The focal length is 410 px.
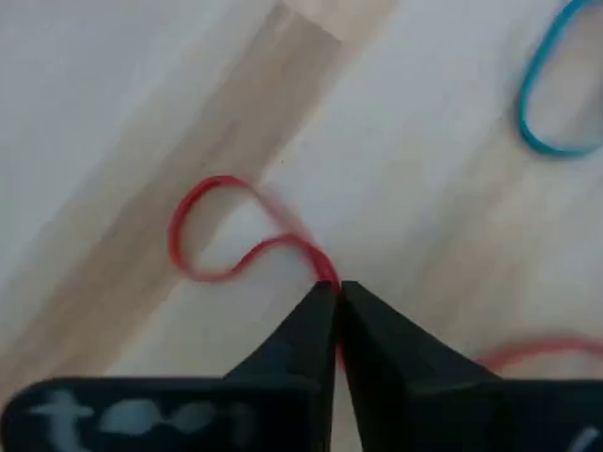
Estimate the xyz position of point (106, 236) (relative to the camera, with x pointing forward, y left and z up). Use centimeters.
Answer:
(11.9, 5.7, -0.3)

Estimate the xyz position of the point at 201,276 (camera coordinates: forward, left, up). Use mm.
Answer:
(114, 28, -14)

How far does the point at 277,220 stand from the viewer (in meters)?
0.11

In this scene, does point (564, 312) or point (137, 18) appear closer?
point (564, 312)

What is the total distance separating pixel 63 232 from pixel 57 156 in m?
0.02

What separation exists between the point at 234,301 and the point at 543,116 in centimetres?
9.8

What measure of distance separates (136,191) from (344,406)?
0.275 feet

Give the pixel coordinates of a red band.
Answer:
(214, 232)

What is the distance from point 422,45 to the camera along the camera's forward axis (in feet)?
0.38

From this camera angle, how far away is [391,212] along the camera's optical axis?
0.11m

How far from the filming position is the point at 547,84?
4.30 inches

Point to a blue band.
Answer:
(573, 87)

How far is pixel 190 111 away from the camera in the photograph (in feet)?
0.39

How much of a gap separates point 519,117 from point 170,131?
9.8 cm

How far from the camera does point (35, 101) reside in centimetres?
12.6

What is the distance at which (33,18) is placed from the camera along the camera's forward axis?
12.9cm

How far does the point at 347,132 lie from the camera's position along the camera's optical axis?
0.11 m
